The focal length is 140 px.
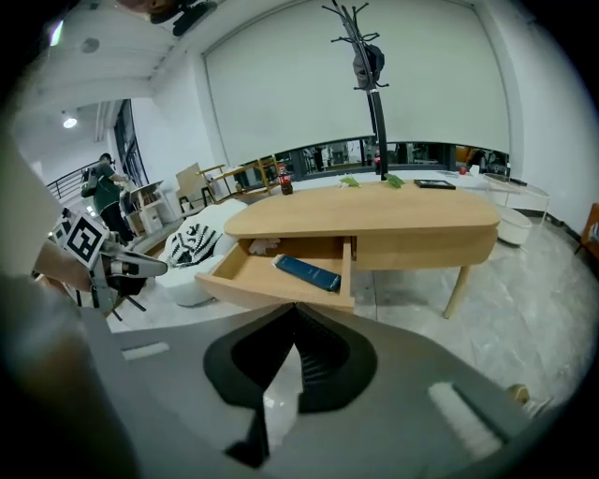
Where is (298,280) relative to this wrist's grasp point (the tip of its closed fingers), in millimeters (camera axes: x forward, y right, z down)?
(224, 8, 65)

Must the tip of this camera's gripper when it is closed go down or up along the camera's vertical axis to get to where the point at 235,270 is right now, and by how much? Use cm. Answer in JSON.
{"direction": "down", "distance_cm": 6.6}

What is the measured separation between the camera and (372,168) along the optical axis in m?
1.264

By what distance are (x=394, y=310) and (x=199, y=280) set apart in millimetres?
704

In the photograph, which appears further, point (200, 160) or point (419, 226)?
point (200, 160)

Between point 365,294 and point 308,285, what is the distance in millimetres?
427

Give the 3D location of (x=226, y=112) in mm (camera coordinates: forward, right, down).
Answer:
(1268, -848, -1407)

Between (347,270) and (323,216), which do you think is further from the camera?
(323,216)

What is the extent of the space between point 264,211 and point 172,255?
0.797 m

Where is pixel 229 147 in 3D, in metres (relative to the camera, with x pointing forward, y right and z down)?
(1.494, -0.837, -1.038)

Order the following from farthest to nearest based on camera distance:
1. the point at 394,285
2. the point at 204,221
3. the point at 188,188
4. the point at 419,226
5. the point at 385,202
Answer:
the point at 188,188
the point at 204,221
the point at 394,285
the point at 385,202
the point at 419,226

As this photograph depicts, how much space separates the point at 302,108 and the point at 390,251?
145.4 cm

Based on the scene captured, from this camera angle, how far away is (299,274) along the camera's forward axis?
32.3 cm

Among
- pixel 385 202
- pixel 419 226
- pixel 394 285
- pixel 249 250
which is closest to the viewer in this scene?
pixel 419 226

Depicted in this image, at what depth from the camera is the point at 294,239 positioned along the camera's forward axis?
0.489 meters

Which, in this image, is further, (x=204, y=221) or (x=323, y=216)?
(x=204, y=221)

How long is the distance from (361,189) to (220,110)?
6.241 feet

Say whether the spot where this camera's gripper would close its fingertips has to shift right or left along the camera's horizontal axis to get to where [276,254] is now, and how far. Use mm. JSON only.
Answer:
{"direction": "left", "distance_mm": 59}

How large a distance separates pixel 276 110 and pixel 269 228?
143.9 centimetres

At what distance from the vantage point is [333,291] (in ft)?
0.896

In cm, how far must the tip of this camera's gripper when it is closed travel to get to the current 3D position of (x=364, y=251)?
25.2

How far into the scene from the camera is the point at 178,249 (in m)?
0.796

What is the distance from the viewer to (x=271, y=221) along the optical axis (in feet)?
1.376

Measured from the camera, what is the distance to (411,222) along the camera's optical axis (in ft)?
0.823

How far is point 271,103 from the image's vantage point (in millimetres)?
1119

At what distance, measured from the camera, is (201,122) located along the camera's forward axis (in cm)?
120.4

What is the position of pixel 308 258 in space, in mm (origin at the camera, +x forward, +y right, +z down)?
(390, 30, 76)
